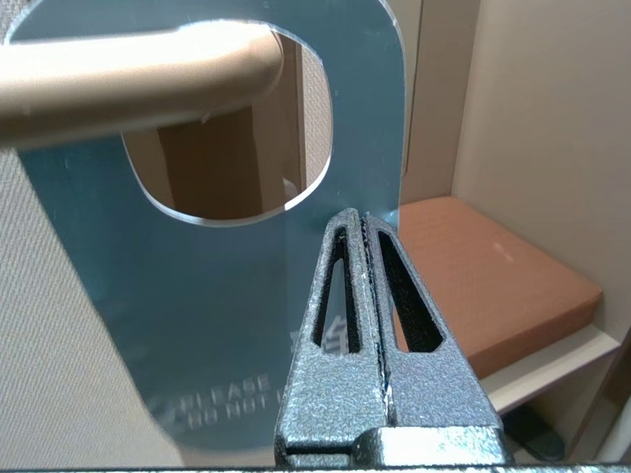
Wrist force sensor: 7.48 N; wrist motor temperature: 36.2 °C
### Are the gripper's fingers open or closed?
The gripper's fingers are closed, with their tips together.

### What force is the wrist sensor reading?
7.48 N

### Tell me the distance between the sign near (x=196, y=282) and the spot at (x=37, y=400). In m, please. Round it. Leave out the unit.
0.12

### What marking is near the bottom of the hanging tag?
Pale printed lettering

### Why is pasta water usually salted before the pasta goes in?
Salting the water seasons the pasta as it cooks.

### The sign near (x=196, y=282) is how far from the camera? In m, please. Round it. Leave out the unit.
0.12

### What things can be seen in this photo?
There is a door-hanger sign on a rounded bar, a gripper, a reddish-brown cushion on a bench, and a textured wall.

